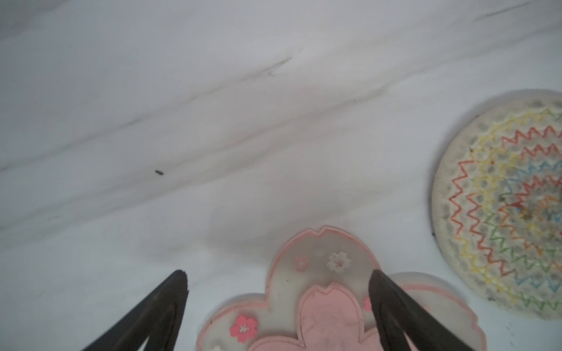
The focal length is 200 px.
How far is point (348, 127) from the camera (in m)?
0.113
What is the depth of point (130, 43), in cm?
12.0
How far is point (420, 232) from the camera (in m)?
0.111
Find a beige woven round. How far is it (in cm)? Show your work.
Location: (496, 198)
Edges: (496, 107), (496, 304)
Size in pixels = 304 − 107 = 197 px
Real size ≈ 10.2 cm
Distance from the camera = focal length × real size ÷ size in pixels = 200 × 10.2 ÷ 197 = 10.4 cm
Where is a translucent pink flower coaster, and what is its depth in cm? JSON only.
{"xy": [313, 313], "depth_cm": 11.3}
